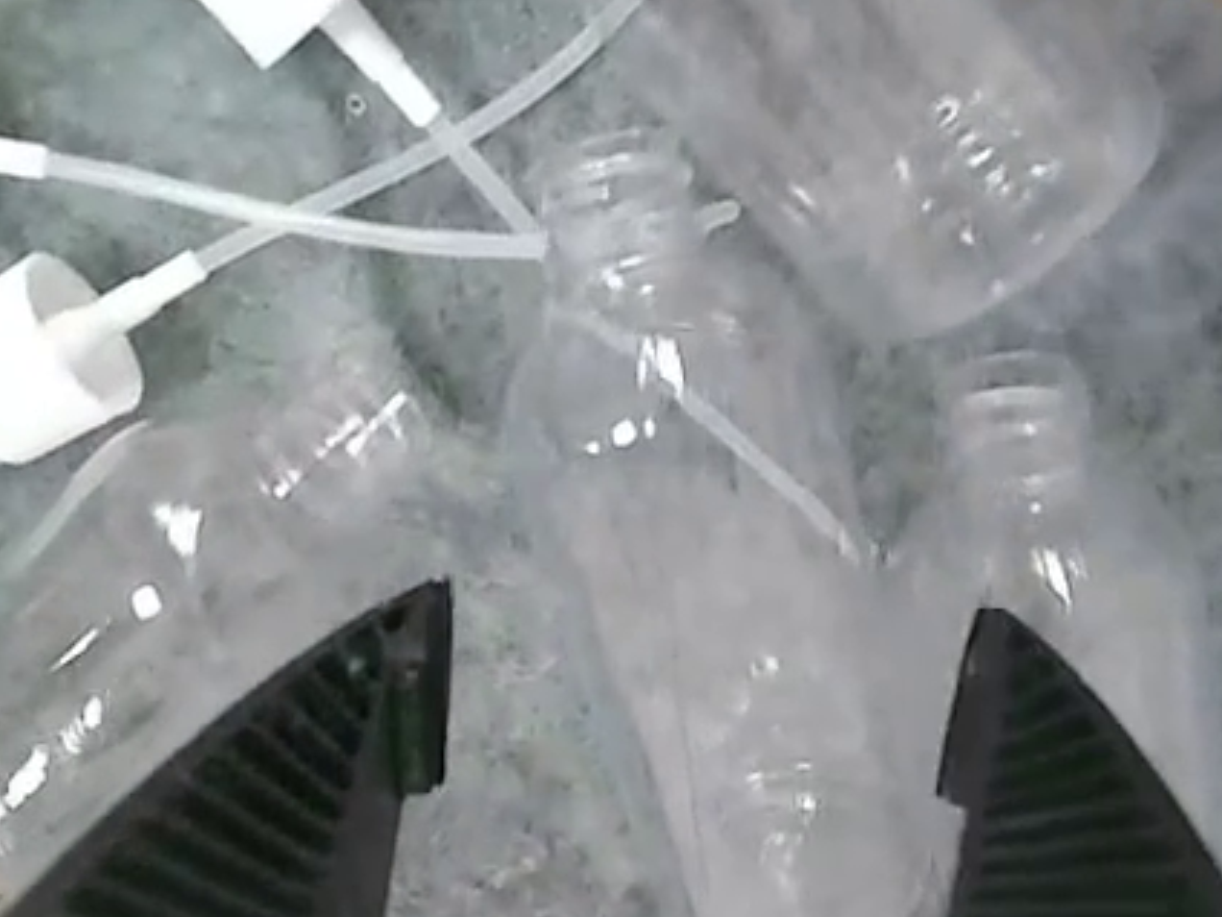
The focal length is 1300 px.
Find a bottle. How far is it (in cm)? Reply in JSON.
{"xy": [672, 445], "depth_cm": 18.5}
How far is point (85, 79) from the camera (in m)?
0.17
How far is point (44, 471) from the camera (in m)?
0.19
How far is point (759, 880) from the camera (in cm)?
20.8
